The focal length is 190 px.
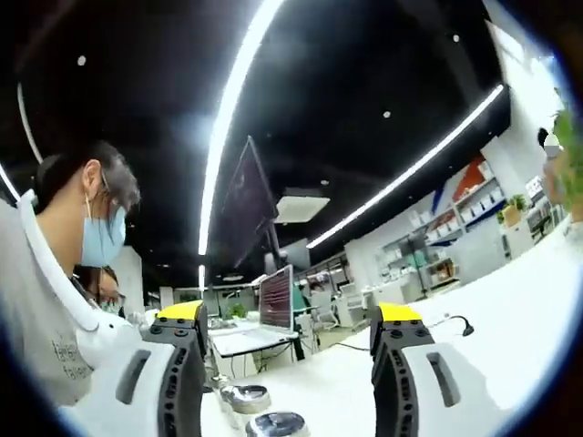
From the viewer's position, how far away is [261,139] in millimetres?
2146

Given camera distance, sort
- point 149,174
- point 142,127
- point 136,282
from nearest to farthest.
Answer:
point 142,127
point 149,174
point 136,282

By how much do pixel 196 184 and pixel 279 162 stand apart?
1267 mm

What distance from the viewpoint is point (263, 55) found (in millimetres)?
1238

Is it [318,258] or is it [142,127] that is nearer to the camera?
[142,127]

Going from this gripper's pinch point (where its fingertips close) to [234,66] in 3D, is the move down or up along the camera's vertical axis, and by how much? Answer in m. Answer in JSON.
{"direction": "up", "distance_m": 1.281}

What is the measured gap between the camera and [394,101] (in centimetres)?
183.0

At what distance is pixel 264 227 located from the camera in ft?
2.175

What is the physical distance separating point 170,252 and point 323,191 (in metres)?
4.128

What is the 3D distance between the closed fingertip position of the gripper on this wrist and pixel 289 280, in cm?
54.6

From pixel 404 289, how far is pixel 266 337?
344.0 centimetres

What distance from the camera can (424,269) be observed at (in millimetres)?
3726

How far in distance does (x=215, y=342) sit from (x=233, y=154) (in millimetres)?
2146

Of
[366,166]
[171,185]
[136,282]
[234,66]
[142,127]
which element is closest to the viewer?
[234,66]

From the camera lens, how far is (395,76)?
1511mm

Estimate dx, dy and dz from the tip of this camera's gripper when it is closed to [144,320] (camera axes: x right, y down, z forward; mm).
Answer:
(-376, 205, 196)

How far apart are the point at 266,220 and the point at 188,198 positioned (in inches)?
105.23

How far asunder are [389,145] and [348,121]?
0.940 meters

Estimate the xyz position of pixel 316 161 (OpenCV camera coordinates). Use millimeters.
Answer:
(386, -805, 2656)

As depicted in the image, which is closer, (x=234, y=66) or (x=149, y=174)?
(x=234, y=66)

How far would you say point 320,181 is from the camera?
3096 millimetres

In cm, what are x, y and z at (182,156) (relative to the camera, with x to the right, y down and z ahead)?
(-135.8, -78.1, 207.4)

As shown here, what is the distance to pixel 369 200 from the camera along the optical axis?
3.629 m

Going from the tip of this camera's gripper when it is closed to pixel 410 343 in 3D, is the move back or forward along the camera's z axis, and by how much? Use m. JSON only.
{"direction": "back", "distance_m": 0.073}

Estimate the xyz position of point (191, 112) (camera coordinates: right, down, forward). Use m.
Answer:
(-1.032, -1.110, 1.608)

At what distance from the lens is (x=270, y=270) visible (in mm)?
2086
